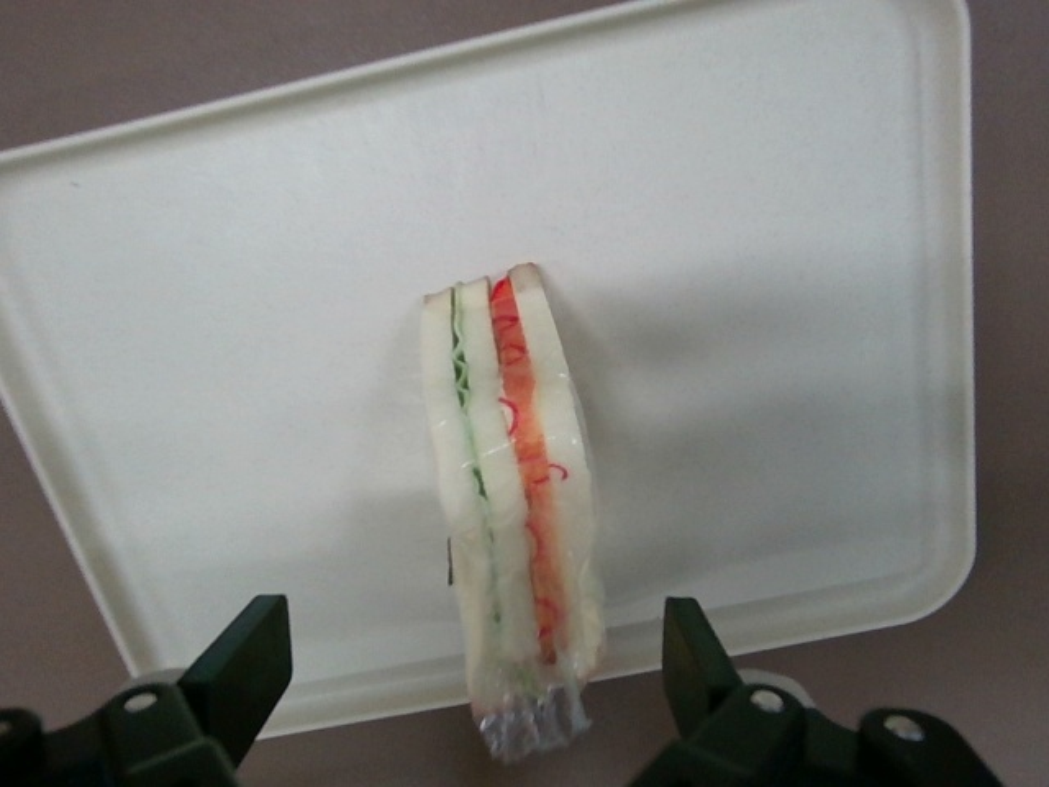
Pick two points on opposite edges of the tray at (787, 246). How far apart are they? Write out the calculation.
True size ≈ 39.1 cm
Edges: (23, 444), (973, 279)
Size in the image = √((973 − 23)² + (444 − 279)²) = 964 px
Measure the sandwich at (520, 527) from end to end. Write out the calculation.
True size ≈ 15.9 cm
Edges: (485, 280), (551, 746)
Size in the image = √((551 − 485)² + (746 − 280)²) = 471 px
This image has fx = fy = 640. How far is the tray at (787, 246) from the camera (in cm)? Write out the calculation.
Distance = focal length × true size ÷ size in the image = 640 × 39.1 ÷ 964 = 26.0 cm
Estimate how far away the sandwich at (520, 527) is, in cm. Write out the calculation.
Distance = focal length × true size ÷ size in the image = 640 × 15.9 ÷ 471 = 21.6 cm
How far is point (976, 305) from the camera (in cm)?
25.0
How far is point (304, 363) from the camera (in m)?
0.257
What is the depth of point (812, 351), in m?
0.256
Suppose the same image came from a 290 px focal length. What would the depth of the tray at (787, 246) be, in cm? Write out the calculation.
Distance = focal length × true size ÷ size in the image = 290 × 39.1 ÷ 964 = 11.8 cm
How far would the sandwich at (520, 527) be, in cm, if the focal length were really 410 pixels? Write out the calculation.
Distance = focal length × true size ÷ size in the image = 410 × 15.9 ÷ 471 = 13.8 cm
